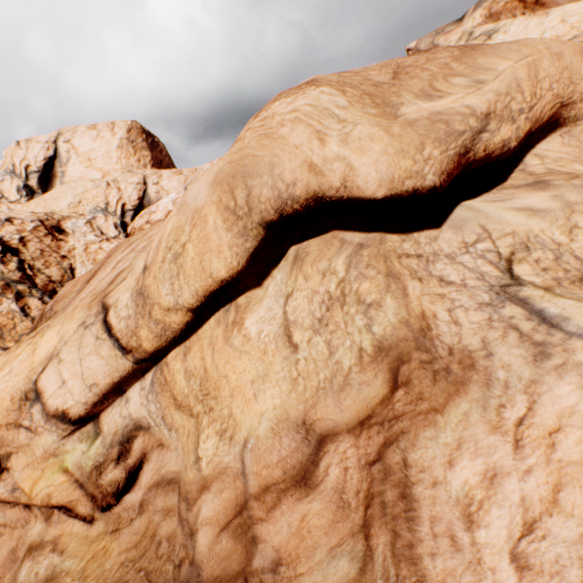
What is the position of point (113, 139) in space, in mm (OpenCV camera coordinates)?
(-35893, -30796, 61854)

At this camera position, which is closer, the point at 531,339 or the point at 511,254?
the point at 531,339

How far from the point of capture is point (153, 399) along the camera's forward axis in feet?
23.0

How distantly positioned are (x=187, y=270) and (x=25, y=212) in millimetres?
38873

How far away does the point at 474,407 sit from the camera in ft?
15.8

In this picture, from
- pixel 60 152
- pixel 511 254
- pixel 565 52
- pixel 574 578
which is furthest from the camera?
pixel 60 152

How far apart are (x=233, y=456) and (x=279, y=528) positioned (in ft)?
4.83

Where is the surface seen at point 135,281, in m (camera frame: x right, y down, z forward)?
(-3.60, -0.23, 7.10)

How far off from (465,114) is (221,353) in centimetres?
662

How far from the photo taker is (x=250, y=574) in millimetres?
5902

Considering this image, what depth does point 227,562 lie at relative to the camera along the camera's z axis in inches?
241

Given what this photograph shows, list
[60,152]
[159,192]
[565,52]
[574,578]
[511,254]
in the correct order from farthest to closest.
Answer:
[60,152]
[159,192]
[565,52]
[511,254]
[574,578]

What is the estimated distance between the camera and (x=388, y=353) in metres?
5.99

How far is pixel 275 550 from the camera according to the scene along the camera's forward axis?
18.9ft

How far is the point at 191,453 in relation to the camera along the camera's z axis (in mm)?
6613

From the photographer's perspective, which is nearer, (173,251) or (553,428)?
(553,428)

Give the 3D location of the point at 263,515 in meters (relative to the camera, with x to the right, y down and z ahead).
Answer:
(-0.52, 4.10, 5.78)

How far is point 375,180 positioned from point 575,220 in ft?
13.2

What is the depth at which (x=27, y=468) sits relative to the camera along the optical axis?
7485 mm

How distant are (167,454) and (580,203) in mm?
10287

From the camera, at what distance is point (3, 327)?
27.8 metres

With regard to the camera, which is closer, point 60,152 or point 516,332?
point 516,332

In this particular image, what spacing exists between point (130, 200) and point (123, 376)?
3919 centimetres
